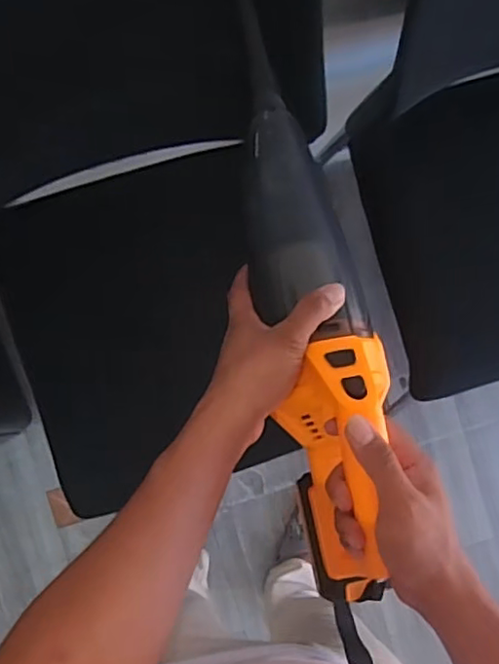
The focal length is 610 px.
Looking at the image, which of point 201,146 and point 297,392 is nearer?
point 297,392

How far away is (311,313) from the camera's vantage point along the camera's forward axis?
462 millimetres

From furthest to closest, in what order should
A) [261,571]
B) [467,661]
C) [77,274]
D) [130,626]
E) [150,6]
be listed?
[261,571]
[77,274]
[150,6]
[467,661]
[130,626]

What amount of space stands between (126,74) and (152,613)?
1.939ft

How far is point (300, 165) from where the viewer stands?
54.3 centimetres

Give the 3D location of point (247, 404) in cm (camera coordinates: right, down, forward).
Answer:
(-0.1, 5.3, 43.6)

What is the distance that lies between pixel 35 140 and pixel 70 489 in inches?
17.47

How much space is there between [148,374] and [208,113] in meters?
0.33

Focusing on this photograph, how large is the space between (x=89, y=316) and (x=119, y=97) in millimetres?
257

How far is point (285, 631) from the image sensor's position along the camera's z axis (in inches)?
34.28

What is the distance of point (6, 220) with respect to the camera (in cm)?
77.3

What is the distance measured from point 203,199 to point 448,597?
0.56 m

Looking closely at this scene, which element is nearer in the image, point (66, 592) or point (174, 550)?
point (66, 592)

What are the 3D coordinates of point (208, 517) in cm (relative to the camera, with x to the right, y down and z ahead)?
(-2.9, 13.0, 41.3)

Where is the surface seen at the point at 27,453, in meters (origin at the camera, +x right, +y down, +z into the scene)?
(-0.456, 0.255, 1.271)

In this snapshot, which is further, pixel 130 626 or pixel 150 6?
pixel 150 6

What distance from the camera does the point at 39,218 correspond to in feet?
2.54

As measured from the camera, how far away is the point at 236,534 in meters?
1.28

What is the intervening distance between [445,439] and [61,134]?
1.02 meters

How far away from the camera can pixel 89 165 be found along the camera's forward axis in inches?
30.04

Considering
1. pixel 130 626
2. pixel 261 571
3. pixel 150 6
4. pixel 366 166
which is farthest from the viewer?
pixel 261 571

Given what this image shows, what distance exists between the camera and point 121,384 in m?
0.82

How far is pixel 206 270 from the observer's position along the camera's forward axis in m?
0.81
